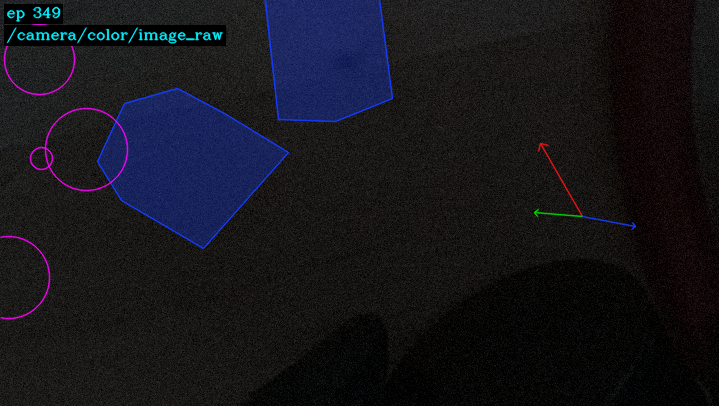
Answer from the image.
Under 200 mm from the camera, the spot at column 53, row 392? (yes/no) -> yes
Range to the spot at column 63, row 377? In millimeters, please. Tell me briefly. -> 95 mm from the camera.
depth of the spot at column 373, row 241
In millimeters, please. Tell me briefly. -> 103 mm, roughly.
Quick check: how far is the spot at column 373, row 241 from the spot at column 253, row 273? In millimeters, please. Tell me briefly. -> roughly 18 mm
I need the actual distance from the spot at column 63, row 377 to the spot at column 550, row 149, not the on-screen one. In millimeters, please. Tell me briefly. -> It's about 77 mm.
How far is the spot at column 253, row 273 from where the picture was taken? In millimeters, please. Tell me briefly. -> Approximately 99 mm.
